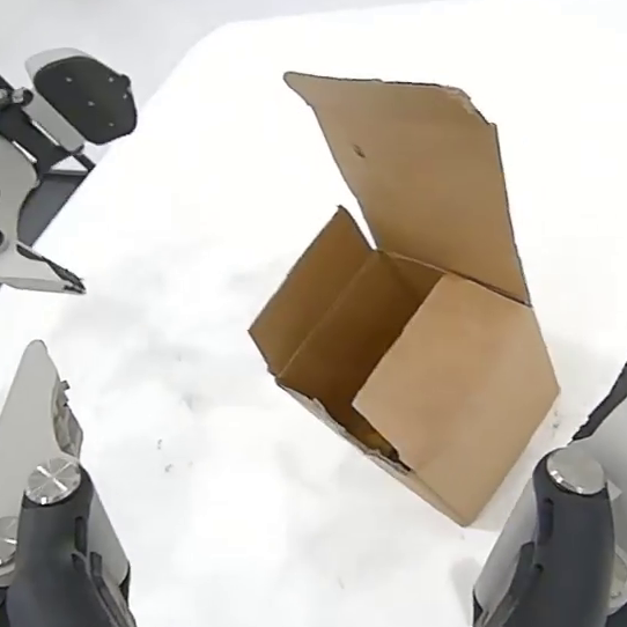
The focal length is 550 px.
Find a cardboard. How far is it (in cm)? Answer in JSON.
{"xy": [405, 336], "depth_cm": 21.4}
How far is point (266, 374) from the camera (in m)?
0.358
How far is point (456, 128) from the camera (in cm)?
15.4
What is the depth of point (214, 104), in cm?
57.9
